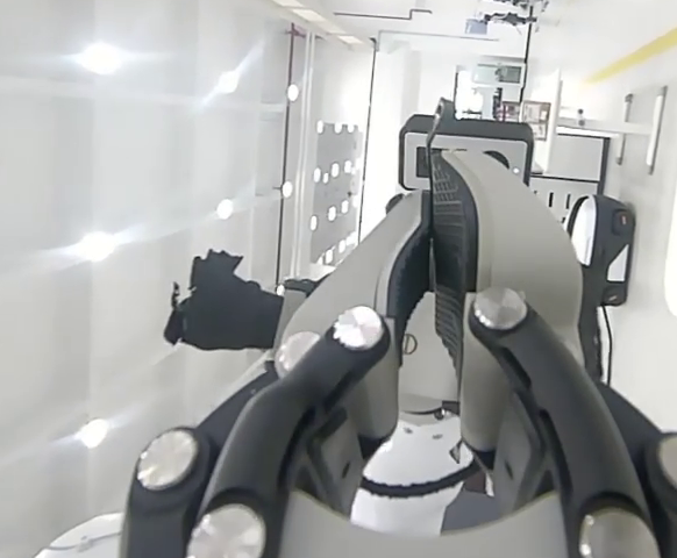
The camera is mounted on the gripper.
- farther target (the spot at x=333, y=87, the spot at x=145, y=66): the spot at x=333, y=87
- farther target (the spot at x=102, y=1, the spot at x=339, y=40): the spot at x=339, y=40
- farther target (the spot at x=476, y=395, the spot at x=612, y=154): the spot at x=612, y=154
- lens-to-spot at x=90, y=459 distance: 598cm
